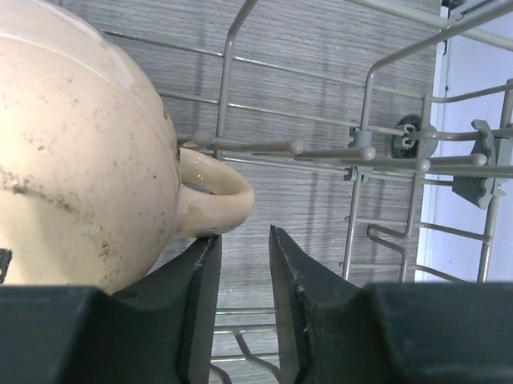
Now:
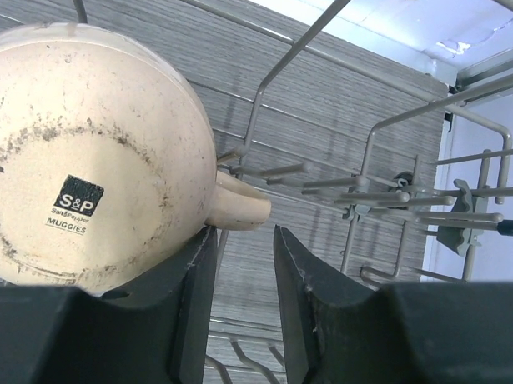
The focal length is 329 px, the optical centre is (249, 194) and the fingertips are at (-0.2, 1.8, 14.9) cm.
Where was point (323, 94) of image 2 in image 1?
[306, 34]
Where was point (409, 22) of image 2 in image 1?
out of view
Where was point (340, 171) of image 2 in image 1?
[337, 125]
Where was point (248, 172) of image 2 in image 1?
[227, 148]
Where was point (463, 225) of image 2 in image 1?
[485, 174]
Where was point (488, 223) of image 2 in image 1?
out of view
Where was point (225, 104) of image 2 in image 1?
[192, 64]
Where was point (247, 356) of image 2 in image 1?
[251, 351]
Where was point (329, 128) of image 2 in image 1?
[318, 75]
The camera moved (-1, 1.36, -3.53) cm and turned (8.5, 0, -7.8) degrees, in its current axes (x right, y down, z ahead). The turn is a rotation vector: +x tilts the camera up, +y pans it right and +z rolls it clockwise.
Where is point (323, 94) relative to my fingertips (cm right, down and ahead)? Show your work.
Same point in image 1: (306, 34)
Lens distortion: small
With the camera's turn undone = (306, 34) rotated by (-8.5, 0, 7.8) degrees = (320, 99)
Disparity in y = 99 − 94 = 5 px, too small to triangulate
Depth by eye ≈ 27.3 cm
Right of the camera = (x − centre x) × depth / focal length = (323 − 249) × 27.3 / 329 = 6.1 cm
Down from the camera = (y − centre y) × depth / focal length = (94 − 194) × 27.3 / 329 = -8.3 cm
Offset = (right, down, depth) − fingertips = (6.1, -8.3, 27.3) − (-0.2, 1.8, 14.9) = (6.3, -10.1, 12.4) cm
Between the fingers? no
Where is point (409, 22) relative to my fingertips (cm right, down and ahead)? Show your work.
Same point in image 1: out of view, so can't triangulate
Depth by eye ≈ 29.1 cm
Right of the camera ≈ 14.4 cm
Down from the camera ≈ -15.4 cm
Offset = (right, down, depth) − fingertips = (14.4, -15.4, 29.1) − (-0.2, 1.8, 14.9) = (14.6, -17.2, 14.2) cm
Between the fingers? no
